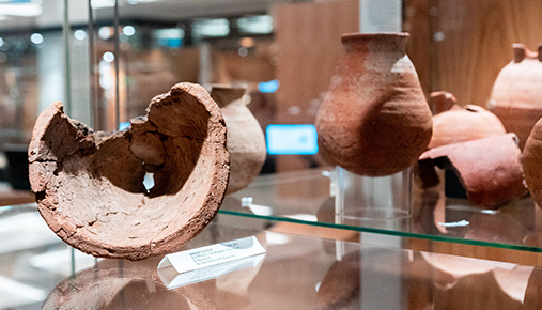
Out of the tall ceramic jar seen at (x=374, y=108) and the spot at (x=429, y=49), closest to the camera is the tall ceramic jar seen at (x=374, y=108).
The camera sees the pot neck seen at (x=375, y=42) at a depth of 89 cm.
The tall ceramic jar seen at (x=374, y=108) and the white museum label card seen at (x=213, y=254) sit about 23 cm from each other.
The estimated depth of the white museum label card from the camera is 83 cm.
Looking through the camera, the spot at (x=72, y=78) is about 103 cm away.
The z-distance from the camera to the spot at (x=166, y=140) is 87 cm.
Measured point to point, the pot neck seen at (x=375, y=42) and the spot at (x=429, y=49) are 23 cm apart.
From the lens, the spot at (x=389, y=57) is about 89 cm away.
